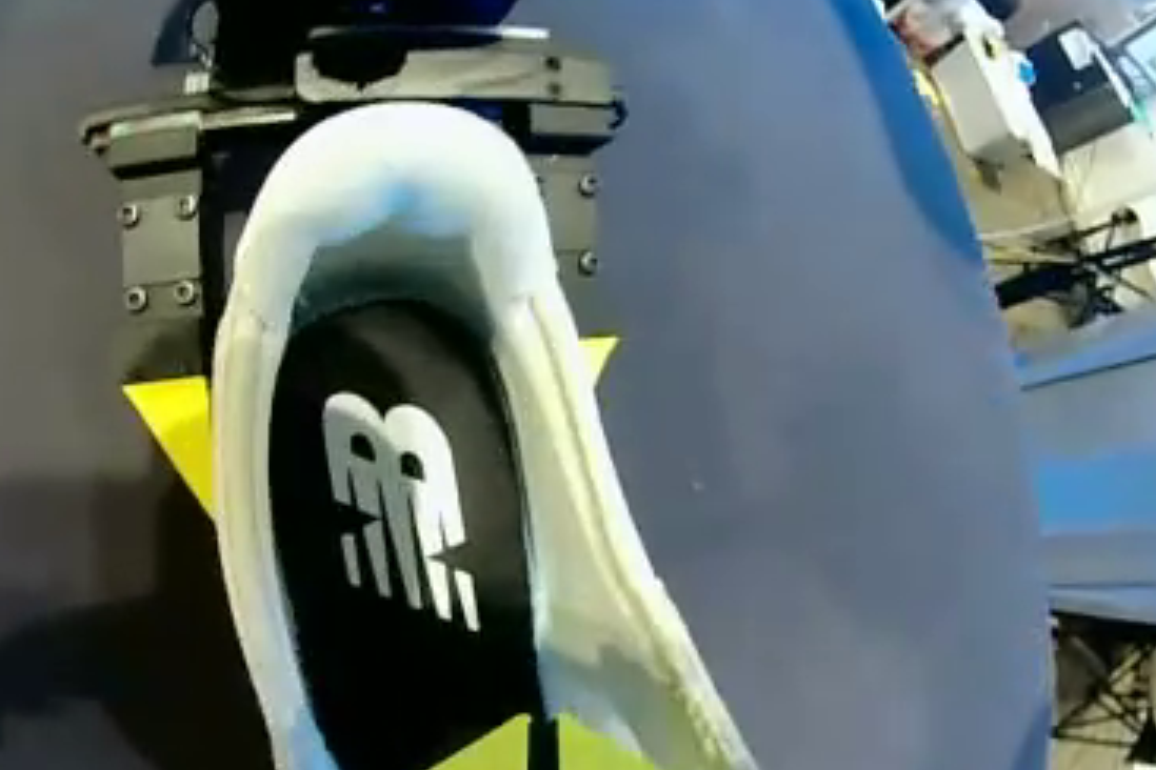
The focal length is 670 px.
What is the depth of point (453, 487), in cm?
15.2
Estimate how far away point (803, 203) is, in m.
0.273
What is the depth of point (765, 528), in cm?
24.1
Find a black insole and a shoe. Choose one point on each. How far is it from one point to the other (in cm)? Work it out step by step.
Black insole: pixel (396, 465), depth ≈ 14.9 cm
Shoe: pixel (437, 572), depth ≈ 15.0 cm
Offset across the image ≈ 2.6 cm
Depth offset = 15.0 - 14.9 = 0.1 cm
Distance = sqrt(offset across the image^2 + depth offset^2) = sqrt(2.6^2 + 0.1^2) = 2.6 cm
